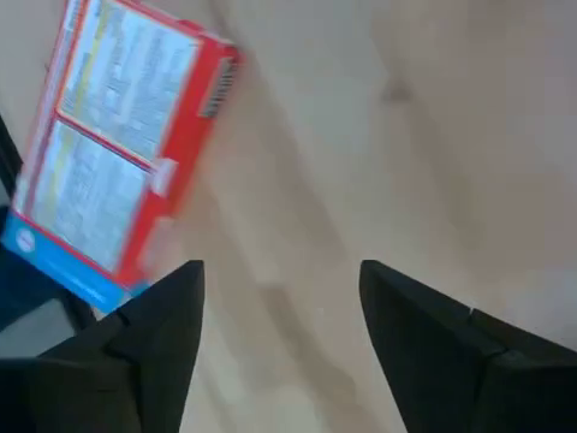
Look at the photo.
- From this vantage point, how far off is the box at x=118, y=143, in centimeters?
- 16.3 centimeters
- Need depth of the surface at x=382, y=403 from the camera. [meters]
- 0.172 meters
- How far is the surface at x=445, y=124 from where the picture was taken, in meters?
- 0.146 meters
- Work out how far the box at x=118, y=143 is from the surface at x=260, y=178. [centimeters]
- 6.3 centimeters
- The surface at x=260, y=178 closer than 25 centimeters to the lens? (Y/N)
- Y
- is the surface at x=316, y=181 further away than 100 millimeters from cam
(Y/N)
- Y
